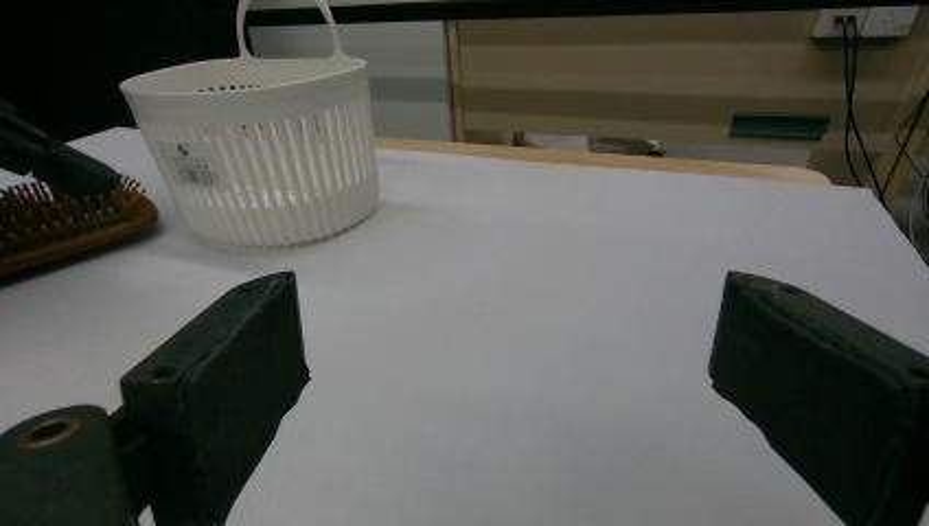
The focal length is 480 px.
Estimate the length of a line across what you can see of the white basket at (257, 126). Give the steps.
True size ≈ 14.1 cm
Edges: (162, 176), (366, 80)
Size in pixels = √((366 - 162)² + (176 - 80)²) = 225 px
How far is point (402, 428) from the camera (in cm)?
18.1
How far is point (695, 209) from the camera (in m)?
0.324
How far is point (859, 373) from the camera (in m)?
0.063
